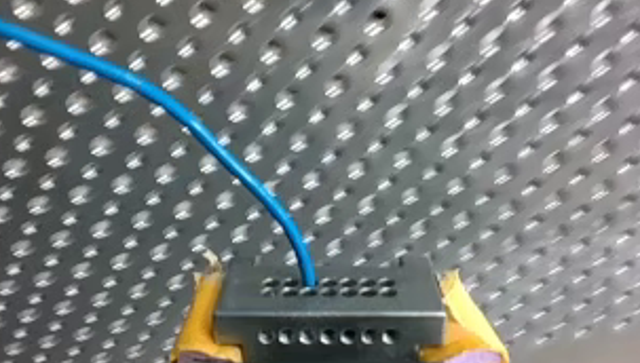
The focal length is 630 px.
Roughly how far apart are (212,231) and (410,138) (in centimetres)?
10.0

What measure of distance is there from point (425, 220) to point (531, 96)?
2.81 inches

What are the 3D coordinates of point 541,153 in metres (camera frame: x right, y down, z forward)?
(0.094, -0.012, 0.270)

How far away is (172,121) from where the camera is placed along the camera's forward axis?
259 millimetres

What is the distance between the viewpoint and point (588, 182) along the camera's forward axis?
27.9 cm

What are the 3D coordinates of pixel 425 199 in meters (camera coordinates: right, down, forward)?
(0.047, 0.008, 0.283)

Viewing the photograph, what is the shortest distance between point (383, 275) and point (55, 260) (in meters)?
0.229

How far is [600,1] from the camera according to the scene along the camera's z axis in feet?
0.771

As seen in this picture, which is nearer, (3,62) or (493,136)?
(3,62)

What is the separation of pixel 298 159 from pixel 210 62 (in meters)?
0.055

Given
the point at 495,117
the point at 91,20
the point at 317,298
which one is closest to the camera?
the point at 317,298

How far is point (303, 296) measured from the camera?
11.6 centimetres

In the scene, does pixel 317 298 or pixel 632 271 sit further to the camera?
pixel 632 271

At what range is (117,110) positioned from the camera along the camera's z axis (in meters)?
0.257

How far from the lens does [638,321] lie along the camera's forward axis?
1.080 ft

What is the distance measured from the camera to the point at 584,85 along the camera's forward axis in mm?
255

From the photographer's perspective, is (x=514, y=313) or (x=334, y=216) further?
(x=514, y=313)

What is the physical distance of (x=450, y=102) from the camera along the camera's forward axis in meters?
0.258

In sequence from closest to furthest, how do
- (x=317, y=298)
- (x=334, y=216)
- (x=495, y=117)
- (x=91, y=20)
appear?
1. (x=317, y=298)
2. (x=91, y=20)
3. (x=495, y=117)
4. (x=334, y=216)

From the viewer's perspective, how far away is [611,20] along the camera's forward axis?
0.239 metres

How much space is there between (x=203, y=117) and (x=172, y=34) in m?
0.035

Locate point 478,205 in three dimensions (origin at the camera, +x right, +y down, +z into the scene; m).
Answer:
(0.071, 0.011, 0.286)

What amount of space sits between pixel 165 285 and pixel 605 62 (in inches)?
8.61
